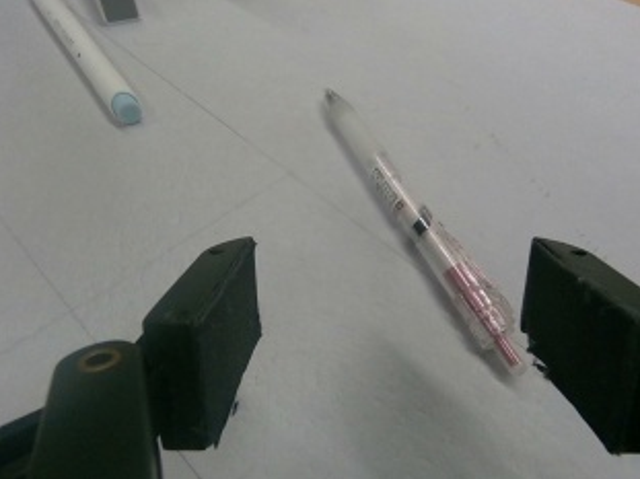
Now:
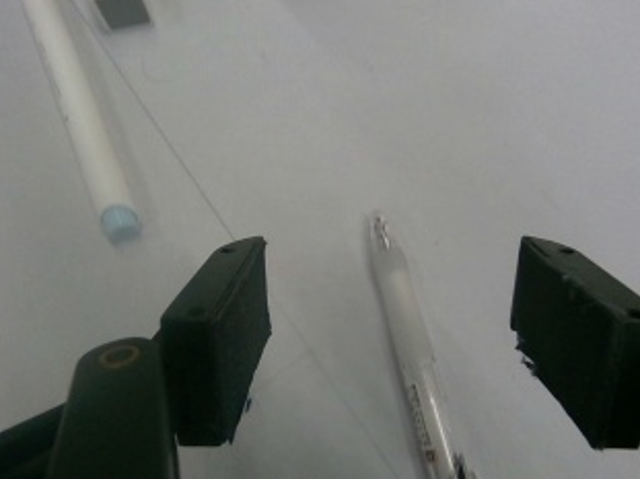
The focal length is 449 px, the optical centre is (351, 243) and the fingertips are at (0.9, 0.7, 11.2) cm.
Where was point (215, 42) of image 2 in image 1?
[189, 25]
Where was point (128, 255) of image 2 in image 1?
[133, 135]
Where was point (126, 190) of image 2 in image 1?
[127, 86]
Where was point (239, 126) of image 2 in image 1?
[214, 63]
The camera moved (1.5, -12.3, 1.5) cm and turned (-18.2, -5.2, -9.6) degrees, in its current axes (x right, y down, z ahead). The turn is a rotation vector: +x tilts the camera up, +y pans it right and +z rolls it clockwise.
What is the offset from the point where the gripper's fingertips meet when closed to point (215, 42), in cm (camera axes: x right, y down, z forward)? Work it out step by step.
Match in image 1: (189, 25)
Lens distortion: small
Corrected for the turn = (189, 25) rotated by (18.2, 5.2, 9.6) degrees = (259, -210)
Disparity in y = -210 - 42 = -252 px
Pixels from centre = -210 - 243 = -453 px
Depth = (focal length * move down - pixels from centre * move ahead) / disparity = (449 * (-12.3) - (-453) * 1.5) / (-252) = (-5522.7 - (-679.5)) / (-252) = -4843.2 / (-252) = 19.2 cm
Right of the camera = (x - centre x) * depth / focal length = (215 - 351) * 19.2 / 449 = -5.8 cm
Down from the camera = (y - centre y) * depth / focal length = (42 - 243) * 19.2 / 449 = -8.6 cm
From the fingertips = (right, down, depth) - fingertips = (-5.8, -8.6, 19.2) - (0.9, 0.7, 11.2) = (-6.7, -9.3, 8.0) cm
Between the fingers? no
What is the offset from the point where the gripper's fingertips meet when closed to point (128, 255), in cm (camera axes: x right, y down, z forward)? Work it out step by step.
Match in image 1: (133, 135)
Lens distortion: small
Corrected for the turn = (133, 135) rotated by (18.2, 5.2, 9.6) degrees = (188, -64)
Disparity in y = -64 - 255 = -319 px
Pixels from centre = -64 - 243 = -307 px
Depth = (focal length * move down - pixels from centre * move ahead) / disparity = (449 * (-12.3) - (-307) * 1.5) / (-319) = (-5522.7 - (-460.5)) / (-319) = -5062.2 / (-319) = 15.9 cm
Right of the camera = (x - centre x) * depth / focal length = (128 - 351) * 15.9 / 449 = -7.9 cm
Down from the camera = (y - centre y) * depth / focal length = (255 - 243) * 15.9 / 449 = 0.4 cm
From the fingertips = (right, down, depth) - fingertips = (-7.9, 0.4, 15.9) - (0.9, 0.7, 11.2) = (-8.8, -0.3, 4.7) cm
Between the fingers? no
